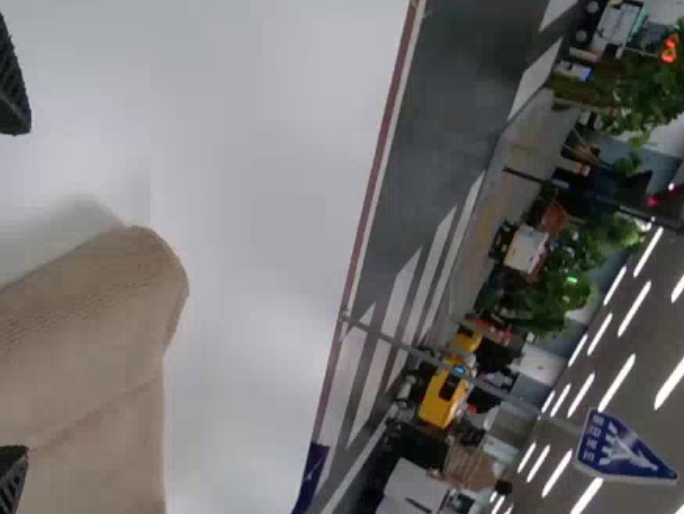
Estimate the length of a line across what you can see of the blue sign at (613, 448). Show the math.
Real size ≈ 50.1 cm
Edges: (581, 438), (672, 468)
Size in the image = sqrt((672 - 581)^2 + (468 - 438)^2) = 96 px
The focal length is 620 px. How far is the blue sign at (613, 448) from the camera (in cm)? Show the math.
Distance from the camera = focal length * real size / size in the image = 620 * 50.1 / 96 = 323.6 cm
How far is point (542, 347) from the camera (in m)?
10.280
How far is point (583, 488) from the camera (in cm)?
704.5
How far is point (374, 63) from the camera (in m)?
0.543
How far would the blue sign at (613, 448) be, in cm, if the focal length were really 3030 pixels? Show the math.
Distance from the camera = focal length * real size / size in the image = 3030 * 50.1 / 96 = 1581.3 cm
